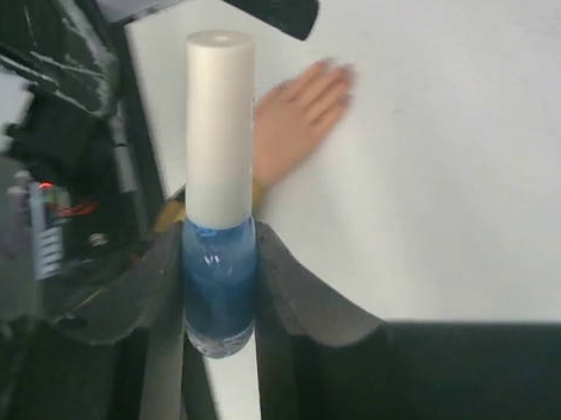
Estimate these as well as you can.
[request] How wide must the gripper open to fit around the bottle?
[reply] It's about 1.6 cm across.
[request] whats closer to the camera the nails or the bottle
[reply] the bottle
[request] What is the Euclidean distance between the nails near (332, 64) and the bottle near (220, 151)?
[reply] Approximately 48.0 cm.
